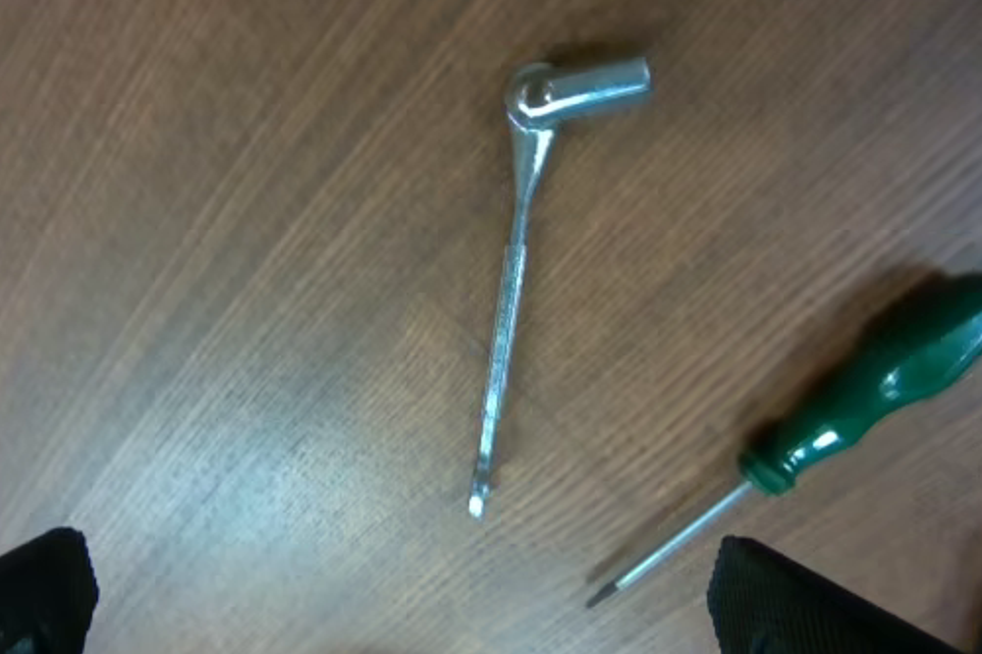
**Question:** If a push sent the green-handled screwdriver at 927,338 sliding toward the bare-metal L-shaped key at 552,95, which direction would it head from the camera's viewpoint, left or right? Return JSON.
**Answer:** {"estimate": "left"}

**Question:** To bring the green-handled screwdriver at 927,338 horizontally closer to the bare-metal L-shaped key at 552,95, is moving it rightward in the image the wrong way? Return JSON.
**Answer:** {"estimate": "yes"}

